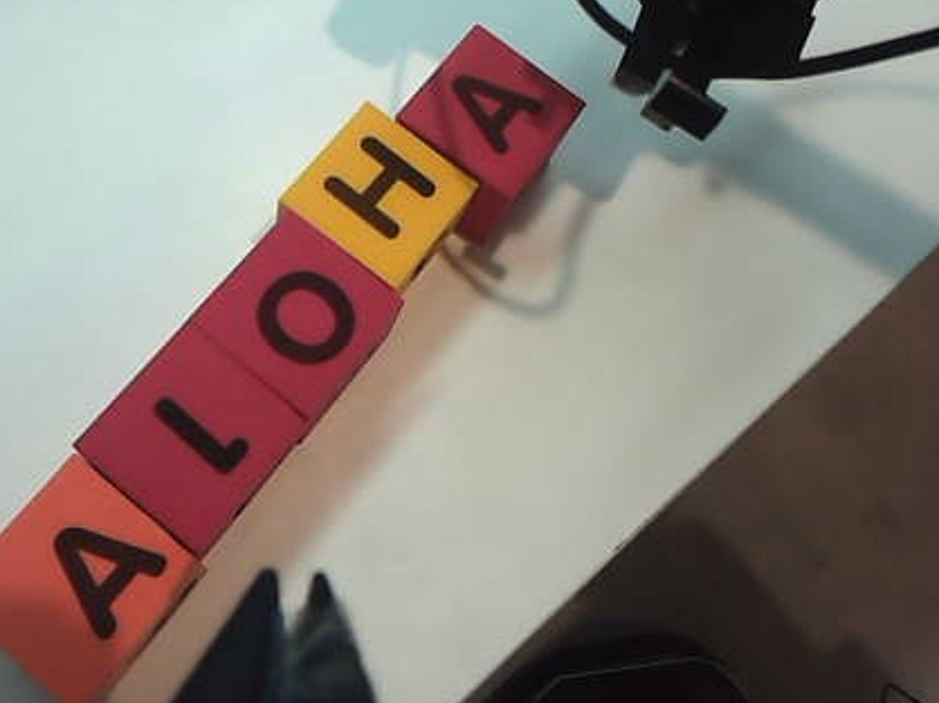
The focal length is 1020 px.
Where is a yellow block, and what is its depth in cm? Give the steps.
Position in the image: (378, 189)
Endpoints: (322, 150), (441, 239)
Apparent size = √((441 - 322)² + (239 - 150)²) = 149 px
True size ≈ 5.2 cm
Distance = focal length × true size / apparent size = 1020 × 5.2 / 149 = 35.6 cm
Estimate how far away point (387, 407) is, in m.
0.374
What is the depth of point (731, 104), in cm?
44.5
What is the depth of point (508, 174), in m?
0.362
